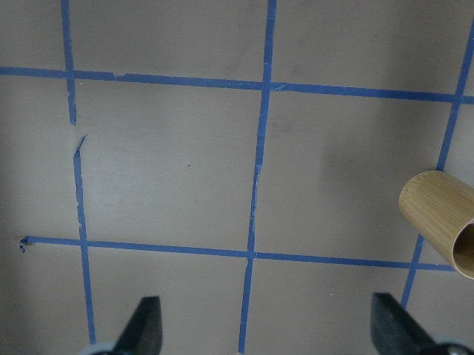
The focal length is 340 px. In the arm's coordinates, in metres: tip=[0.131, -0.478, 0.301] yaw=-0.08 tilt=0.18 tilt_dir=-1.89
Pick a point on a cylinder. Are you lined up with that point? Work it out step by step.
Cylinder: pixel (437, 203)
Spot straight below the gripper: (257, 161)
Offset right in the picture ≈ 0.205 m
Offset up in the picture ≈ -0.036 m
Picture right, in the arm's axes = (cos(yaw), sin(yaw)) = (cos(-0.08), sin(-0.08)) = (0.997, -0.080)
Picture up, in the arm's axes = (-sin(yaw), cos(yaw)) = (0.080, 0.997)
Move = offset right × picture right + offset up × picture up = 0.205 × (0.997, -0.080) + (-0.036) × (0.080, 0.997) = (0.202, -0.052) m
Goal = tip + move = (0.131, -0.478) + (0.202, -0.052) = (0.333, -0.530) m
Distance to move = √(0.202² + (-0.052)²) = 0.209 m
Lined up (within 0.02 m)? 0.209 ≥ 0.02, so no
